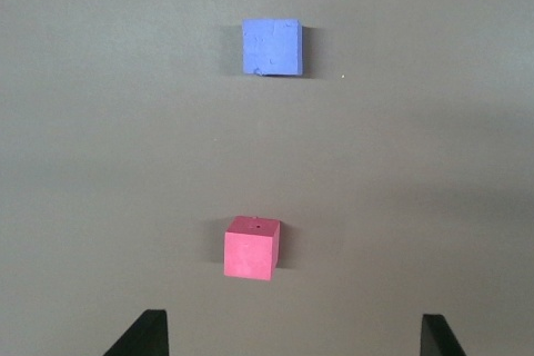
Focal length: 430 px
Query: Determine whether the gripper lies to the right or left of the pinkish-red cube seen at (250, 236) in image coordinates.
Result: right
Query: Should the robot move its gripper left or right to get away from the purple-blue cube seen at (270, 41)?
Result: right
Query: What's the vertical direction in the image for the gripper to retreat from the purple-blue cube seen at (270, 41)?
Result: down
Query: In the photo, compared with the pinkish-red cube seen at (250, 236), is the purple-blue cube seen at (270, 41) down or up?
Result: up
